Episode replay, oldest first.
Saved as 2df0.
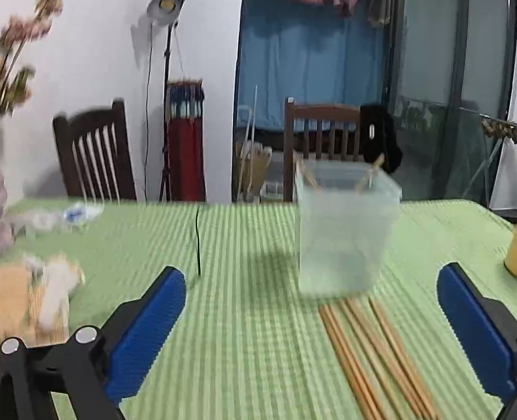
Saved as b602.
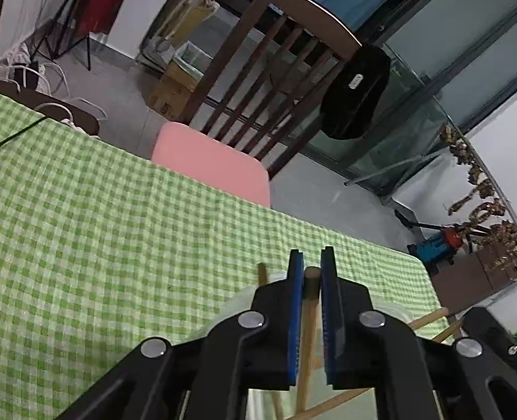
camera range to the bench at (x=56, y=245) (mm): 244
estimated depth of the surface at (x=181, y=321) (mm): 284
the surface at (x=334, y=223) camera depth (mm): 2027
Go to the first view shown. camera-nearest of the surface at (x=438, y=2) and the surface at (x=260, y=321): surface at (x=260, y=321)
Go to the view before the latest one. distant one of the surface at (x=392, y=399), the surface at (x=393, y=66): surface at (x=393, y=66)
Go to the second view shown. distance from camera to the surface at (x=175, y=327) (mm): 278
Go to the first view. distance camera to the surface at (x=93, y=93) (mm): 1138
